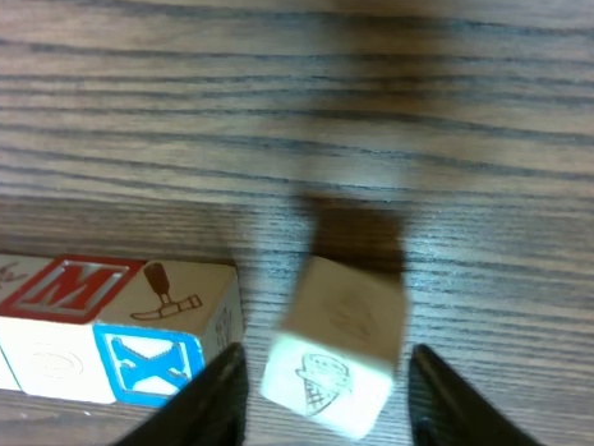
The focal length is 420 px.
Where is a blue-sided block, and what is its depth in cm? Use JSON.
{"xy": [152, 357], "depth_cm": 10.8}
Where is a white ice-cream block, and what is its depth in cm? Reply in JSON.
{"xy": [334, 358], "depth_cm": 9.4}
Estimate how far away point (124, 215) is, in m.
0.125
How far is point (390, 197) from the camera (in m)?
0.111
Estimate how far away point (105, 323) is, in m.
0.106
